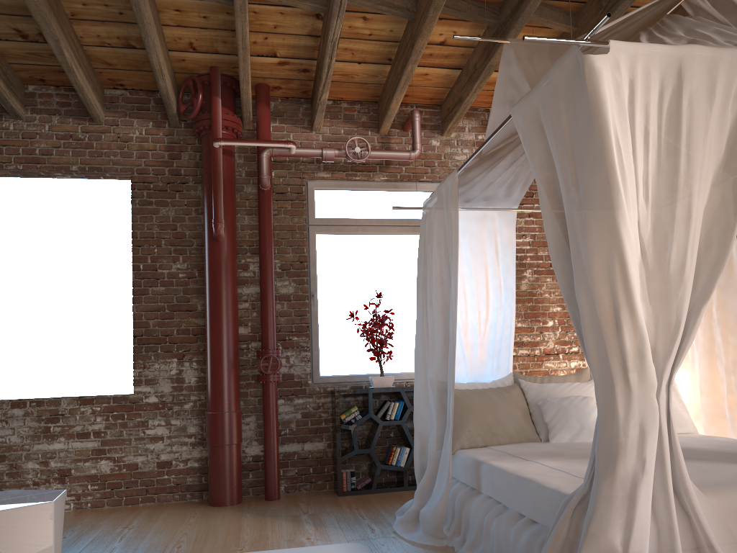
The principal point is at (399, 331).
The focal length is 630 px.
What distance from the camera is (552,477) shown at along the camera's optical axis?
9.29ft

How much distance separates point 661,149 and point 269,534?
310 cm

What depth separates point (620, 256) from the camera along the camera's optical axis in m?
2.11

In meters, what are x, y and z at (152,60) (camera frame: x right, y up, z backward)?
(-1.68, 1.83, -4.29)

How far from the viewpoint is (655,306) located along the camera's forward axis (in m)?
2.22

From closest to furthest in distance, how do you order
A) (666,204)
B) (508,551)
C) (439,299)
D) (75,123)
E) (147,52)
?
(666,204) < (508,551) < (439,299) < (147,52) < (75,123)

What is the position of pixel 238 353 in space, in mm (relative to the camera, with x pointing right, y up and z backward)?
(-1286, -179, -5055)

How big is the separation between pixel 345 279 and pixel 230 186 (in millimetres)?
1237

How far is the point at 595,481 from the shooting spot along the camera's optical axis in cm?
217

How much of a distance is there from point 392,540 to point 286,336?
2.23 meters

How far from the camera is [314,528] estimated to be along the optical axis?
406 centimetres

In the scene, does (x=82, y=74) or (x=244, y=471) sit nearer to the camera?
(x=82, y=74)

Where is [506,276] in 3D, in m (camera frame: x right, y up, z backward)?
(0.74, 0.38, -4.45)

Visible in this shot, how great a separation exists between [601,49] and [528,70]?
2.53ft

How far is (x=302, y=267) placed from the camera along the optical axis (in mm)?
5429

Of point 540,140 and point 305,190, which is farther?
point 305,190

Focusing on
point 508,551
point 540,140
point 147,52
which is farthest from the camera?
point 147,52

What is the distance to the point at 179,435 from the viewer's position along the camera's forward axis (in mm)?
5128

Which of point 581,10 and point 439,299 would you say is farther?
point 581,10

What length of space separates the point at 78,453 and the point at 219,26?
11.0 feet

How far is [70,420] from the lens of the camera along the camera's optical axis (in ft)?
16.3

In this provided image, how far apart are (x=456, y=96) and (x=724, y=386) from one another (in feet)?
10.1

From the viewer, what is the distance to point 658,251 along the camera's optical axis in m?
2.24
